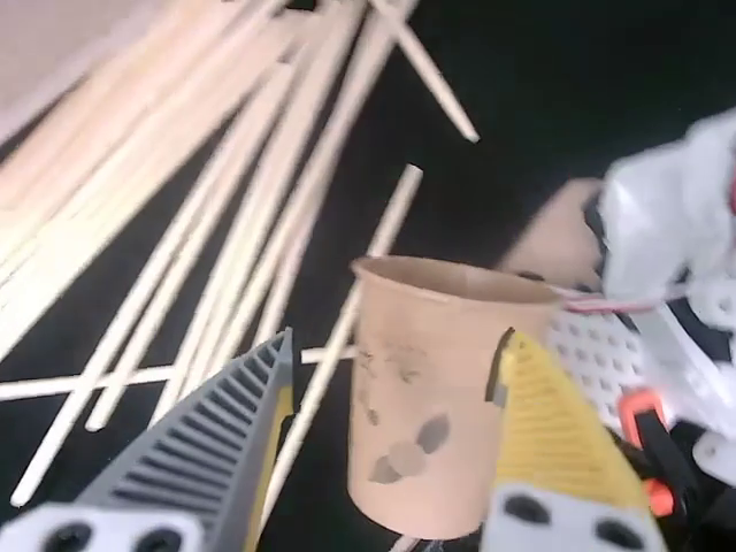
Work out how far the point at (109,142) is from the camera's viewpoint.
The point at (109,142) lies at roughly 21.4 cm from the camera.
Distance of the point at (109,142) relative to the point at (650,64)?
Going straight from the point at (650,64) to the point at (109,142) covers 24.4 cm.
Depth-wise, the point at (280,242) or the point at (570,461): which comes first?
In this photo, of the point at (280,242) and the point at (570,461), the one closer to the camera is the point at (570,461).
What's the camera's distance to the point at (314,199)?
The range from the camera to the point at (314,199) is 22.4 cm.
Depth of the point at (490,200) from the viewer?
The point at (490,200) appears at a camera distance of 23.5 cm.
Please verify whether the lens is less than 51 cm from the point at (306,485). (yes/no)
yes
